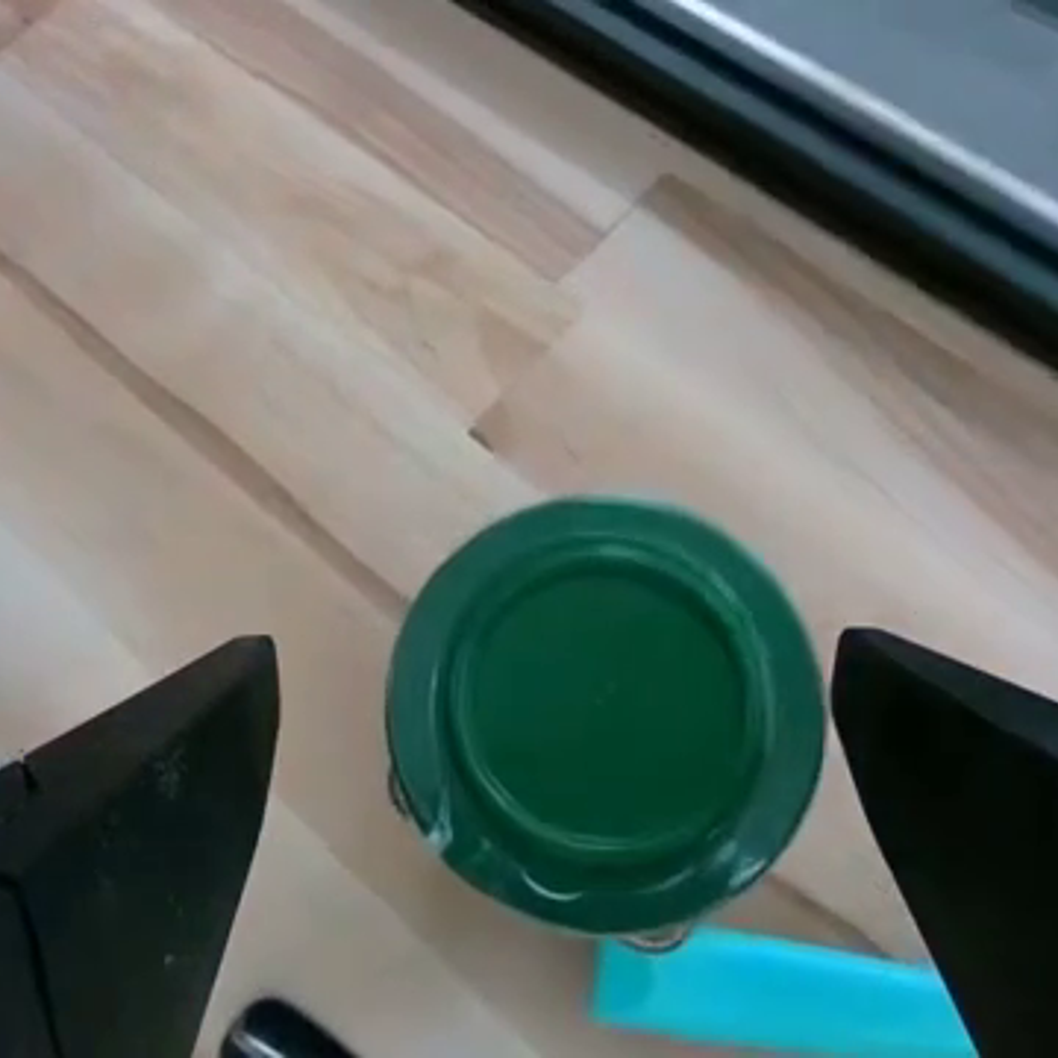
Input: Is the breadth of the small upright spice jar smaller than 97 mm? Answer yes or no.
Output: yes
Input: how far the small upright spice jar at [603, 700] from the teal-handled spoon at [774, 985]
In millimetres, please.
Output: 107 mm
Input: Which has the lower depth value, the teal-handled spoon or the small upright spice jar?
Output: the small upright spice jar
